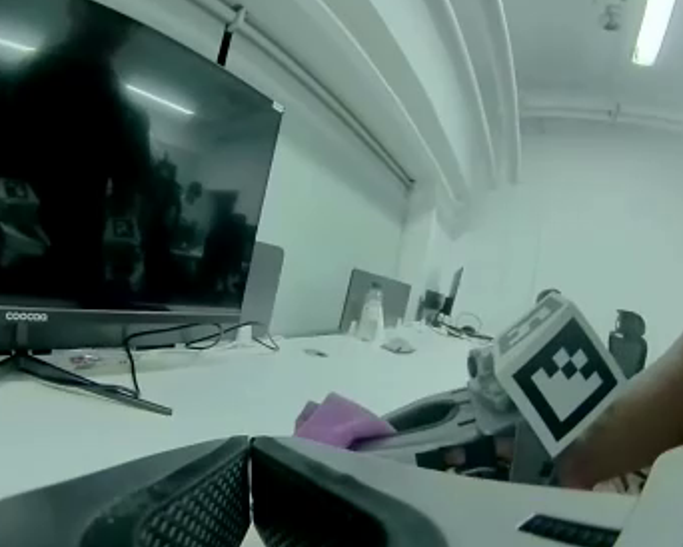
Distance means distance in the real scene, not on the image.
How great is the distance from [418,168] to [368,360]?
166.7 centimetres

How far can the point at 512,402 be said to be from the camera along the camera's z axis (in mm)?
188

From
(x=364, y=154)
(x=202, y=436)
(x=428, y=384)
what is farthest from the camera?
(x=364, y=154)

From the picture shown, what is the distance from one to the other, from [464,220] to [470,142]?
0.724 metres

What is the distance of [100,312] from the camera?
0.860 ft

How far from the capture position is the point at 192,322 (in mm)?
379

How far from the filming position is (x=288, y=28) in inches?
35.10

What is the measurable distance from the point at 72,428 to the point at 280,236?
993mm

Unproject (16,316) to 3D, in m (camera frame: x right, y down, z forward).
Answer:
(-0.310, 0.040, 0.181)

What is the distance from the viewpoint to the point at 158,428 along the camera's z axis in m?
0.266

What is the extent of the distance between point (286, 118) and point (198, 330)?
0.893m

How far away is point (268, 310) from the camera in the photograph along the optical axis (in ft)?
2.380

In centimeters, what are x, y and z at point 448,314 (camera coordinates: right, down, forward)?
(81.5, 30.0, 234.5)

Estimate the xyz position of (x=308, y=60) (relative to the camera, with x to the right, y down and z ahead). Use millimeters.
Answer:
(-82, -836, 1069)

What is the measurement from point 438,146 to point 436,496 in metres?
2.274

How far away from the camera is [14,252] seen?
175mm

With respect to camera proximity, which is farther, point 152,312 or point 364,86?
point 364,86

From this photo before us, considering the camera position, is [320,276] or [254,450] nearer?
[254,450]

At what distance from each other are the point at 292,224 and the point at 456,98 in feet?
5.537

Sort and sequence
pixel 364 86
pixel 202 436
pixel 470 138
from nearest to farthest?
pixel 202 436 < pixel 364 86 < pixel 470 138

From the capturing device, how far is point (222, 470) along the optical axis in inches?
2.92

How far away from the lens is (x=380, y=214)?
75.64 inches

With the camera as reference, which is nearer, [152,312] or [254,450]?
[254,450]
